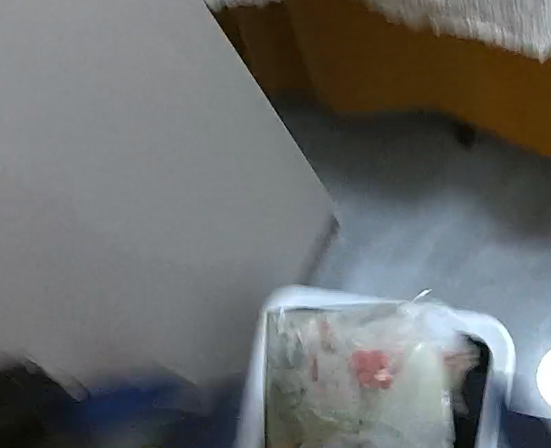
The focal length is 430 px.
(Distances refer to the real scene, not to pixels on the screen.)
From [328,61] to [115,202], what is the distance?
0.331 meters

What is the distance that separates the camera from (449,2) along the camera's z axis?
29.2 cm

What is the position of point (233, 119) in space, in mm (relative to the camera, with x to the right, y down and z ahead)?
(-39, -93, 374)

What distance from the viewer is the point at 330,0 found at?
1.257ft

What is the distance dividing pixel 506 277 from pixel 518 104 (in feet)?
0.882

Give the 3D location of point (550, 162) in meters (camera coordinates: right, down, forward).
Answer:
(0.442, -0.115, 0.588)

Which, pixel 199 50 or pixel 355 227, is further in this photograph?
pixel 355 227

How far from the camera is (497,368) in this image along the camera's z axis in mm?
265

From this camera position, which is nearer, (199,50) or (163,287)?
(199,50)

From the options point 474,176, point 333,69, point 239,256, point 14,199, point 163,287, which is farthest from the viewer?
point 474,176

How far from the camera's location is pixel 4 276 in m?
0.231

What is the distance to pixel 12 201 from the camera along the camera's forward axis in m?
0.225

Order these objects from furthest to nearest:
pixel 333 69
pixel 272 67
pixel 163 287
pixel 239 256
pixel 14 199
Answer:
pixel 272 67 > pixel 333 69 > pixel 239 256 > pixel 163 287 > pixel 14 199

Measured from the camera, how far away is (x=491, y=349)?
0.275 meters

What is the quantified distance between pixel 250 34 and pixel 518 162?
46.4cm

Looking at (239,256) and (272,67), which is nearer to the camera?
(239,256)

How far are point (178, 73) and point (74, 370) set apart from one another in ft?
0.785

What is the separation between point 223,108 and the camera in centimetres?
35.7

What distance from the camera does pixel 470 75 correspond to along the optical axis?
1.324 feet

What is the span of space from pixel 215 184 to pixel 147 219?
0.257ft

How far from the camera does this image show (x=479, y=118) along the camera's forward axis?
47.6 cm

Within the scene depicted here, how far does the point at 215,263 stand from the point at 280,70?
302 mm

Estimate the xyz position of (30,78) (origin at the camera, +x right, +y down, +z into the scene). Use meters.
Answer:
(-0.147, -0.087, 0.210)
